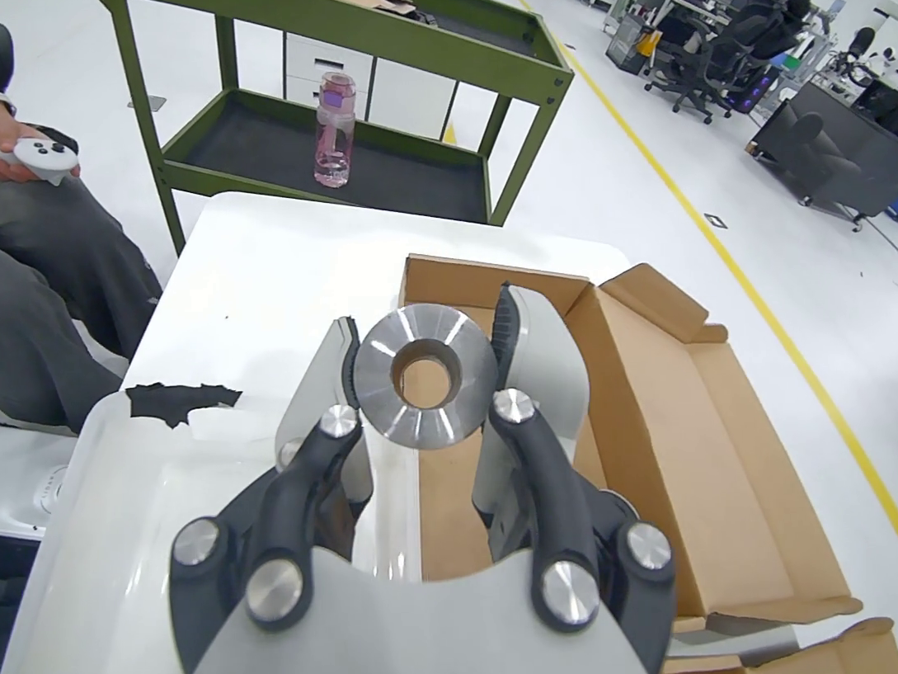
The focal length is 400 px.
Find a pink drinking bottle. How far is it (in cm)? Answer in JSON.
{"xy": [333, 142], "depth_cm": 80.5}
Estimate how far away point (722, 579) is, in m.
0.29
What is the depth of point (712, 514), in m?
0.33
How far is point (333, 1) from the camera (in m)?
0.49
